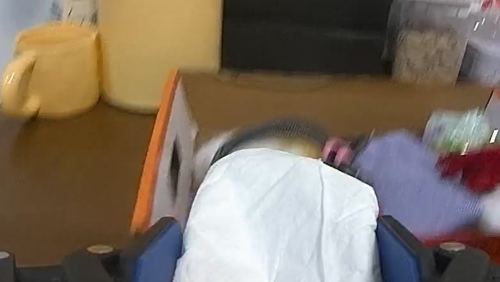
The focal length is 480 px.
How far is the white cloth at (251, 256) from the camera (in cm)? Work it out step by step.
True size: about 5.6 cm
Edges: (178, 262), (376, 248)
Size in the image = sqrt((376 - 178)^2 + (262 - 248)^2) = 198 px
Distance = focal length * true size / size in the image = 480 * 5.6 / 198 = 13.6 cm
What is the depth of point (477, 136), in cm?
39.9
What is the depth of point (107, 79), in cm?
49.3
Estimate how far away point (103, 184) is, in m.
0.37
